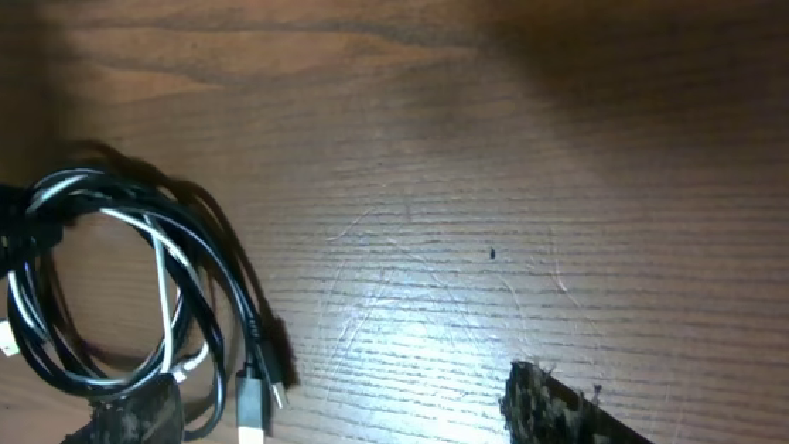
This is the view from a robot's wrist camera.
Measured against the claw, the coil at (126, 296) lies left.
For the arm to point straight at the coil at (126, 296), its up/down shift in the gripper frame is 51 millimetres down.
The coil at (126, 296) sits 243 millimetres from the camera.
